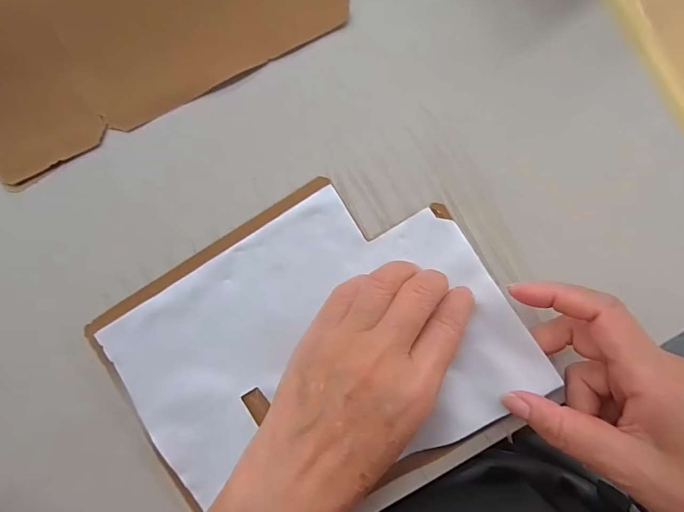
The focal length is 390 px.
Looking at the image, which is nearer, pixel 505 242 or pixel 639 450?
pixel 639 450

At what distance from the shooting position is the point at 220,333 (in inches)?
9.93

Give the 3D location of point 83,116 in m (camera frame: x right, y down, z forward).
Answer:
(-0.165, -0.089, 0.242)

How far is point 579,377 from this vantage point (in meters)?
0.234

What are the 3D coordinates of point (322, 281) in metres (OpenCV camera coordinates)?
(-0.013, 0.017, 0.256)

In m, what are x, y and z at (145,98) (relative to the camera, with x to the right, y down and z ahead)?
(-0.130, -0.104, 0.251)

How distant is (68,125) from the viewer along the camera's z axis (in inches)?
9.50

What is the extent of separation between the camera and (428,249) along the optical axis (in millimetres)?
254

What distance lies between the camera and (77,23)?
0.240 metres

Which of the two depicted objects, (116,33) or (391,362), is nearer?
(391,362)

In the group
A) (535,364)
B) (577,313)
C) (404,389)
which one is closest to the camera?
(404,389)

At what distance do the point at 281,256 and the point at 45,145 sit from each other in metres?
0.166

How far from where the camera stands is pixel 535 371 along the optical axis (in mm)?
233

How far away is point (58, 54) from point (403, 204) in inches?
9.38

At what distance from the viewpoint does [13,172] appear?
243 millimetres

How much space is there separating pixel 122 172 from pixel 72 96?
5.3 cm

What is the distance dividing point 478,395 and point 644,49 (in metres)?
0.245

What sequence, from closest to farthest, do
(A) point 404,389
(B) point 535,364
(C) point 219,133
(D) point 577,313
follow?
1. (A) point 404,389
2. (D) point 577,313
3. (B) point 535,364
4. (C) point 219,133

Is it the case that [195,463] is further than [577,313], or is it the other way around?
[195,463]

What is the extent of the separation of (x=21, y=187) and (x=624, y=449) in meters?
0.376

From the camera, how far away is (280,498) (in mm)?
178

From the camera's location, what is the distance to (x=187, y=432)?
24.6 centimetres

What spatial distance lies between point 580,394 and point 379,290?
139 millimetres
